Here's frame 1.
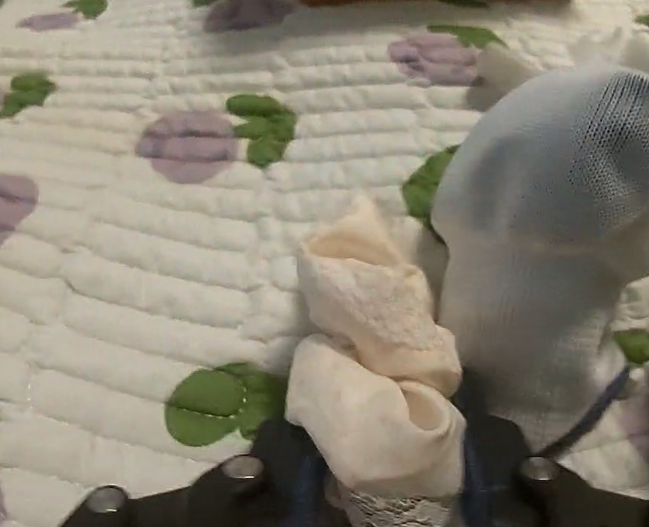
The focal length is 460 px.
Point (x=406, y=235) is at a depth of 15.3 centimetres.
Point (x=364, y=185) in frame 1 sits 16.8 centimetres from the camera.
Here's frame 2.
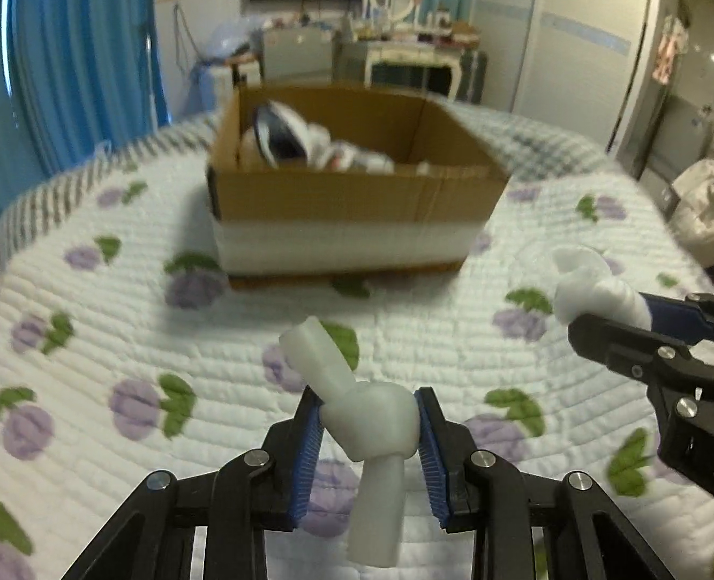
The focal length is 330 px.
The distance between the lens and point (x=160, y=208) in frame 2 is 30.3 centimetres.
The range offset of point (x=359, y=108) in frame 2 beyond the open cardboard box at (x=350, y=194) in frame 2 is 12.6 centimetres.
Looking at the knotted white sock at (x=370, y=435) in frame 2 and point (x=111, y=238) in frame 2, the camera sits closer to the knotted white sock at (x=370, y=435) in frame 2.
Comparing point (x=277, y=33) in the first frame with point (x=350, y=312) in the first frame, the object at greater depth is point (x=277, y=33) in the first frame.
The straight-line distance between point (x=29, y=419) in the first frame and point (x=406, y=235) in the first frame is 12.7 centimetres.
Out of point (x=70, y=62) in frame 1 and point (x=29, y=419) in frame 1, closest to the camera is point (x=29, y=419) in frame 1.
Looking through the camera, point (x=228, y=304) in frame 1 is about 13.9 centimetres away.
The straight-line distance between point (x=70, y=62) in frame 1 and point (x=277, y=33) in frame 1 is 11.6 centimetres.
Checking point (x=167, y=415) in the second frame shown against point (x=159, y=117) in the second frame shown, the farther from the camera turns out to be point (x=159, y=117) in the second frame shown.
